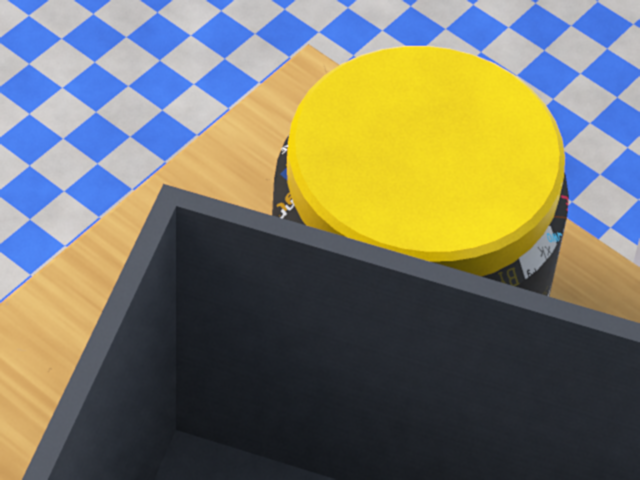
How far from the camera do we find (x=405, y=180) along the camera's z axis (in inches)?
26.24

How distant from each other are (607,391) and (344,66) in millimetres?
130

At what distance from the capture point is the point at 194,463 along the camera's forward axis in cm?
72.5

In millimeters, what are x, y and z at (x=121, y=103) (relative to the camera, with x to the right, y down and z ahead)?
(-172, -118, 1987)

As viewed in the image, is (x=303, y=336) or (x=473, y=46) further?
(x=473, y=46)

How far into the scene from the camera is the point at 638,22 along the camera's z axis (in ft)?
6.809

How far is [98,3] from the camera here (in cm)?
205.6

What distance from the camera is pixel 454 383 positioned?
2.171ft

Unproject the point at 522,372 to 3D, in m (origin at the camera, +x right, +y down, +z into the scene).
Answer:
(0.057, 0.037, 0.647)

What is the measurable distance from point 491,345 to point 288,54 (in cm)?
140.5

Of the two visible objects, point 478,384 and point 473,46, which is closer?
point 478,384

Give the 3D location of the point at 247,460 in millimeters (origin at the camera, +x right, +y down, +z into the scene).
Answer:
(-23, 70, 726)

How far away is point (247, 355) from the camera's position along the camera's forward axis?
0.685 m

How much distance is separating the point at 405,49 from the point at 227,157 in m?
0.125

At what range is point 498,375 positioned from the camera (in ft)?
2.138

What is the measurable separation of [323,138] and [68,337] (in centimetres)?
13.2

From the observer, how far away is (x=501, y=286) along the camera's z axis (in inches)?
24.70

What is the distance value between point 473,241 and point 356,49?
54.91 inches

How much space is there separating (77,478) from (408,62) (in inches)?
6.64

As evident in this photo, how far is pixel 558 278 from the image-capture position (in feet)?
2.557
